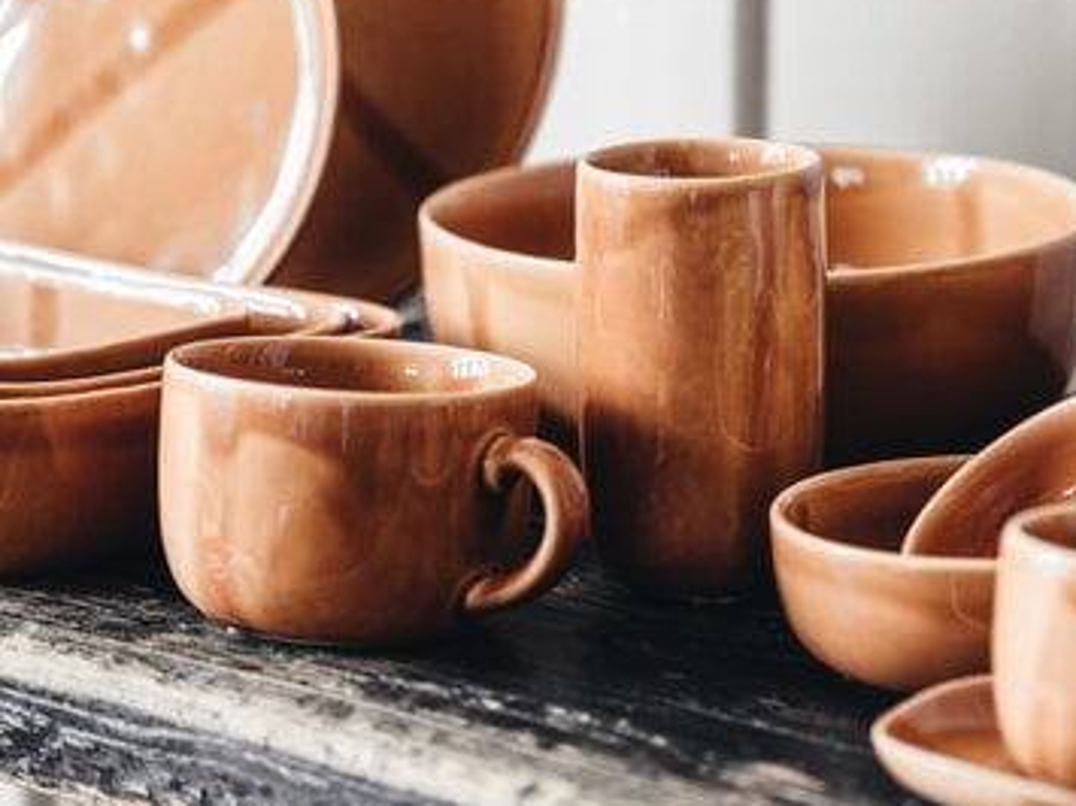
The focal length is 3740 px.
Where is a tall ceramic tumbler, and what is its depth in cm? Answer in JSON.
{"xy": [698, 349], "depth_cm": 111.6}
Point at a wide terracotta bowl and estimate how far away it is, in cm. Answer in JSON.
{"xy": [889, 289], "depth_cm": 116.7}
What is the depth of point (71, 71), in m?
1.410
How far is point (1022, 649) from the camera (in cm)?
97.2
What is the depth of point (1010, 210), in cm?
129.1
